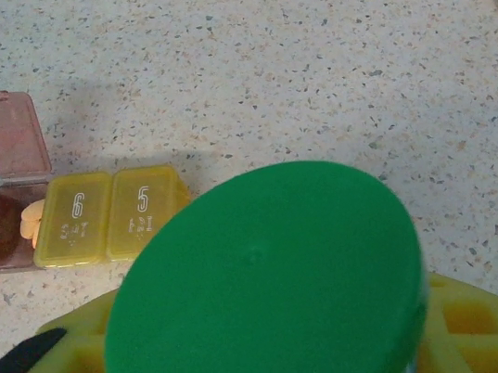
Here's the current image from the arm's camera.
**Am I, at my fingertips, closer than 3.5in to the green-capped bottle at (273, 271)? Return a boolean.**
True

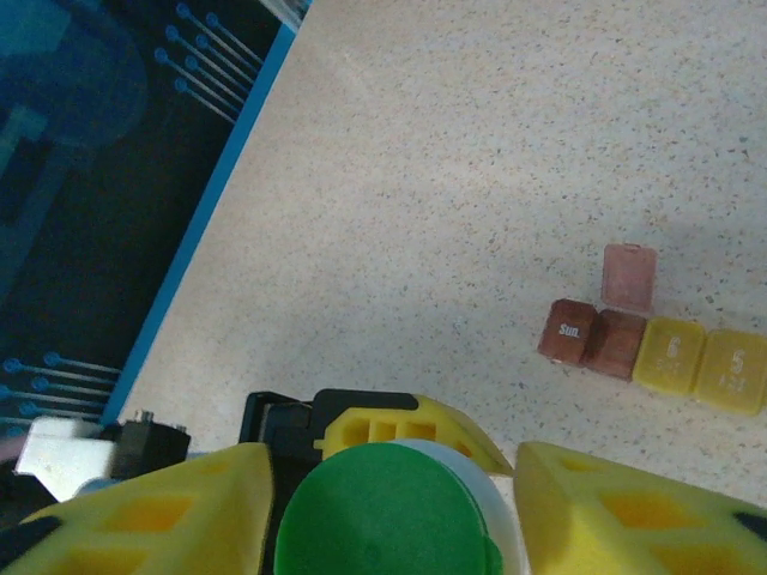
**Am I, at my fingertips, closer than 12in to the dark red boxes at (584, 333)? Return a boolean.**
True

